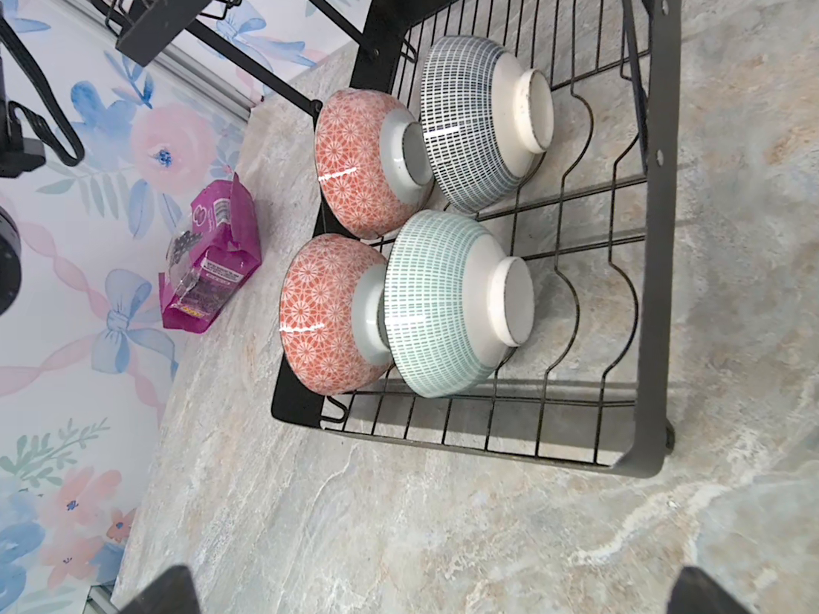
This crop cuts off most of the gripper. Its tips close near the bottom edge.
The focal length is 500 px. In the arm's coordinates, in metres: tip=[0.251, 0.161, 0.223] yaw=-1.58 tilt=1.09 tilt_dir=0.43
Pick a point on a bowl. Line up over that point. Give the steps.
Bowl: pixel (457, 289)
Where the gripper would land: (721, 590)
Error right in the picture ~ -0.081 m
Error up in the picture ~ 0.138 m
Picture right, in the arm's axes = (cos(yaw), sin(yaw)) = (cos(-1.58), sin(-1.58)) = (-0.009, -1.000)
Picture up, in the arm's axes = (-sin(yaw), cos(yaw)) = (1.000, -0.009)
Move = error right * picture right + error up * picture up = -0.081 * (-0.009, -1.000) + 0.138 * (1.000, -0.009) = (0.139, 0.080) m
New position = tip + move = (0.251, 0.161) + (0.139, 0.080) = (0.390, 0.241) m
Length of the move = sqrt(0.139**2 + 0.080**2) = 0.160 m
Already lined up (within 0.02 m)? 0.160 >= 0.02, so no
